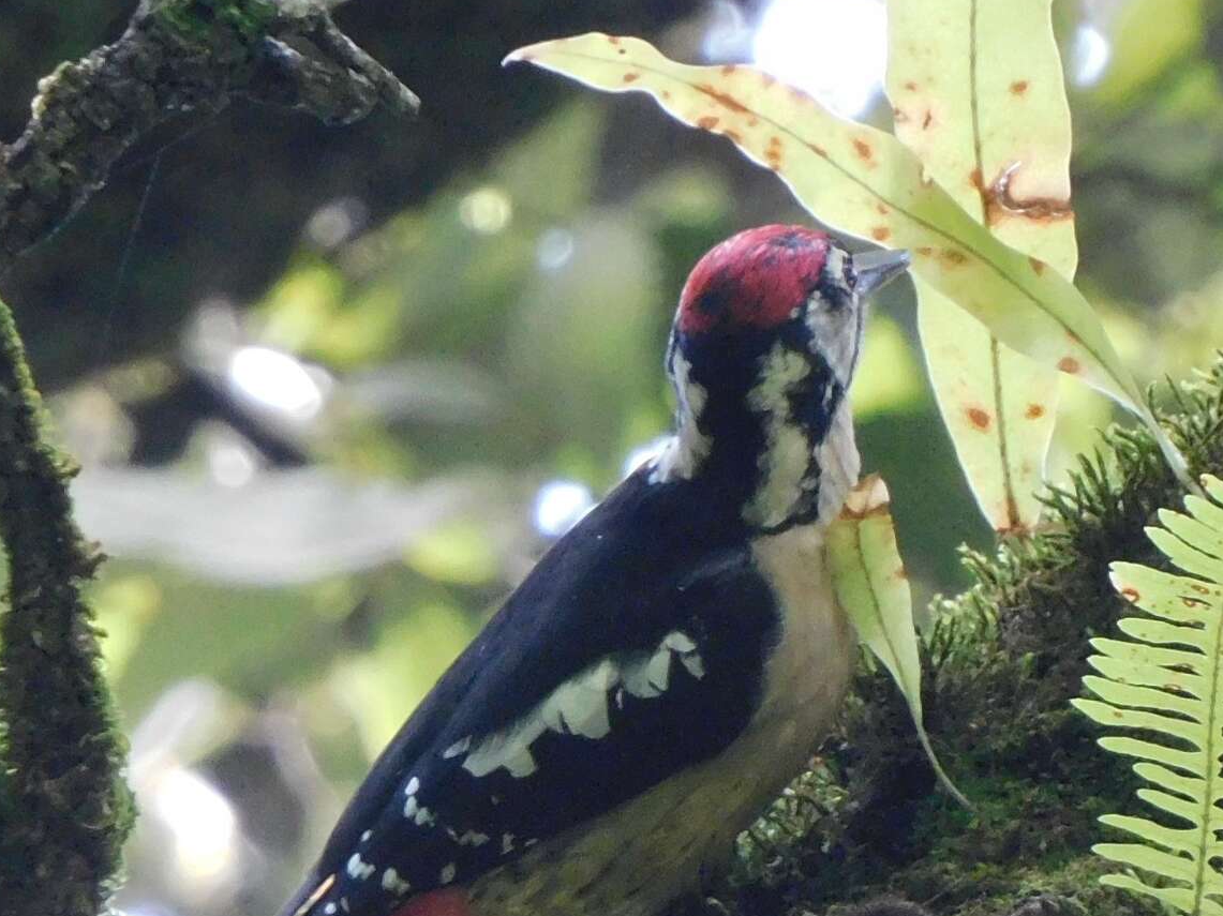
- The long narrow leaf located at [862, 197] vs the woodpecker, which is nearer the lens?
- the long narrow leaf
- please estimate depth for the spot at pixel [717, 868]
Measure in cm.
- 53.1 cm
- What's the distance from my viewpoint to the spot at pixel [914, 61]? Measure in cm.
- 49.2 cm
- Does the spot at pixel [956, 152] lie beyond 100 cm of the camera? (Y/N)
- N
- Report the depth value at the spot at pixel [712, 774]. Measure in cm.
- 53.7 cm
